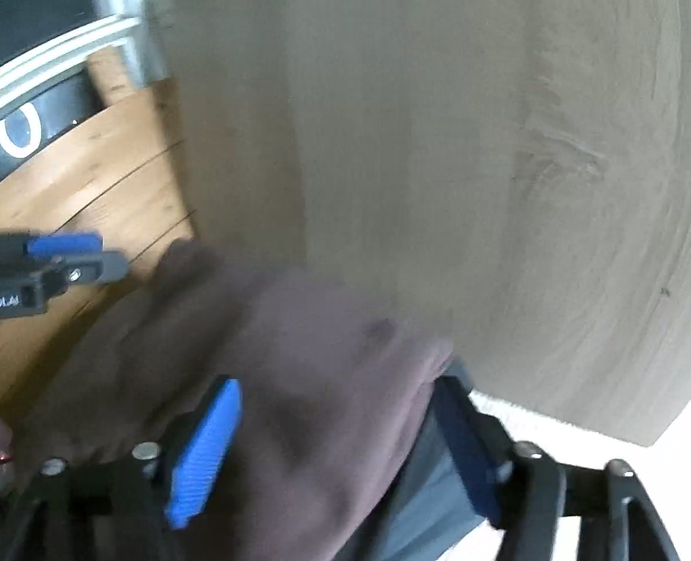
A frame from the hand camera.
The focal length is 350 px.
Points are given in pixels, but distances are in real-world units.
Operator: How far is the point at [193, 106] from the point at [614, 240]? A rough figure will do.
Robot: 37 centimetres
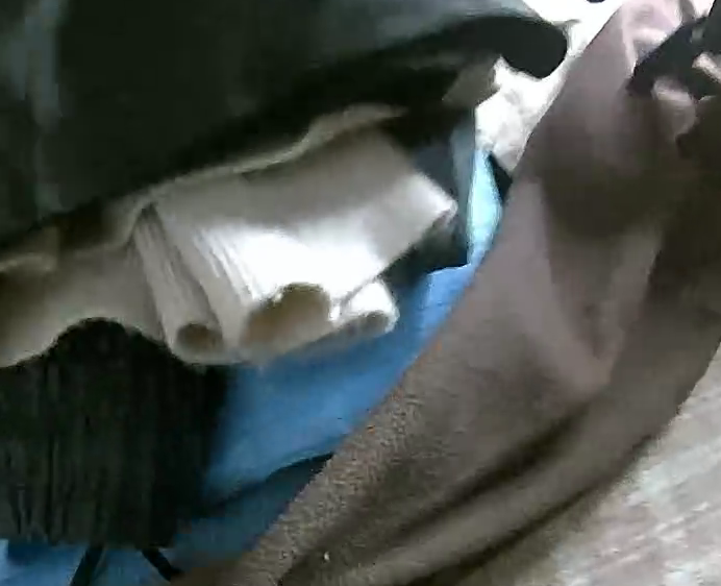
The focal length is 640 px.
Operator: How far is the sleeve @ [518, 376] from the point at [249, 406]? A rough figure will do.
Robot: 8 centimetres
